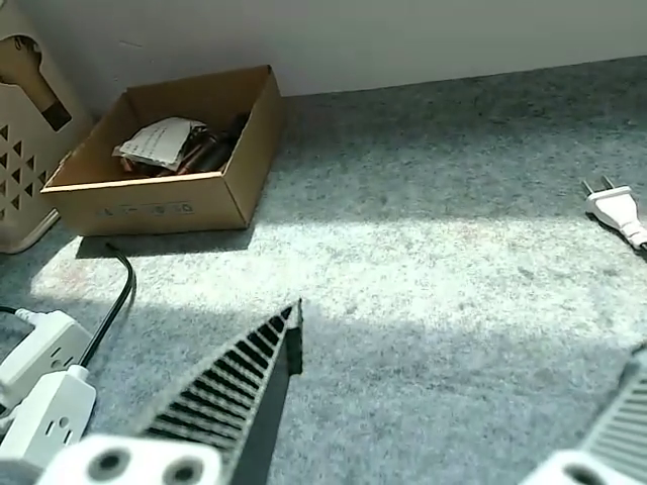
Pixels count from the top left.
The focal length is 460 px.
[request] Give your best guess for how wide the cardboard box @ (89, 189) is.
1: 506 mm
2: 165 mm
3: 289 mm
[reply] 2
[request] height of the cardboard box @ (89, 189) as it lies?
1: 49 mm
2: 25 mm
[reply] 1
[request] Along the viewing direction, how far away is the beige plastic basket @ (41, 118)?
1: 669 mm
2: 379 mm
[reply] 2
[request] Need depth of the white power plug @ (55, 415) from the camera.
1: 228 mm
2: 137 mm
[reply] 1
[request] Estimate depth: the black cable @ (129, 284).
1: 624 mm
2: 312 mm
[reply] 2
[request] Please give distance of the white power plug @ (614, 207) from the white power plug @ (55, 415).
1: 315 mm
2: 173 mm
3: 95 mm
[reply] 1
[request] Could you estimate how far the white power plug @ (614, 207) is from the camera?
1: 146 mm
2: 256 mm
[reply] 2
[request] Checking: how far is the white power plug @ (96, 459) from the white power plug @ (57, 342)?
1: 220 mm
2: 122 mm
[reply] 1
